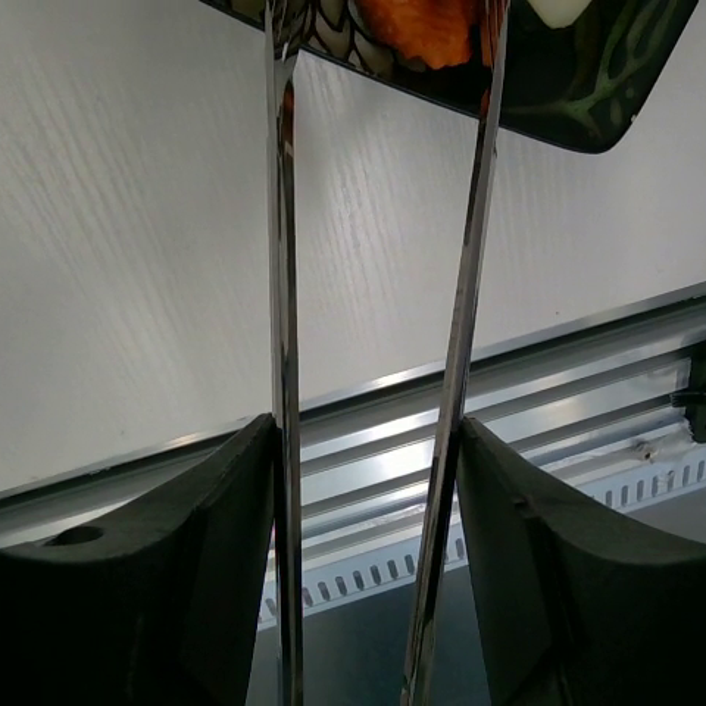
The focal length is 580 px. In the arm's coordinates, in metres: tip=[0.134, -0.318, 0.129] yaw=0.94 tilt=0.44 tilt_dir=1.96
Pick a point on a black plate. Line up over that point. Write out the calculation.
Black plate: at (578, 81)
Spot straight below the gripper: (309, 276)
Error right in the picture: about 0.102 m
Error up in the picture: about 0.079 m
Picture right, in the arm's axes = (cos(yaw), sin(yaw)) = (cos(0.94), sin(0.94)) = (0.590, 0.808)
Picture up, in the arm's axes = (-sin(yaw), cos(yaw)) = (-0.808, 0.590)
Move = error right * picture right + error up * picture up = 0.102 * (0.590, 0.808) + 0.079 * (-0.808, 0.590) = (-0.004, 0.129) m
Goal = tip + move = (0.134, -0.318) + (-0.004, 0.129) = (0.130, -0.189) m
Length of the move = sqrt((-0.004)^2 + 0.129^2) = 0.129 m
Lined up before the move (within 0.02 m)? 0.129 >= 0.02, so no
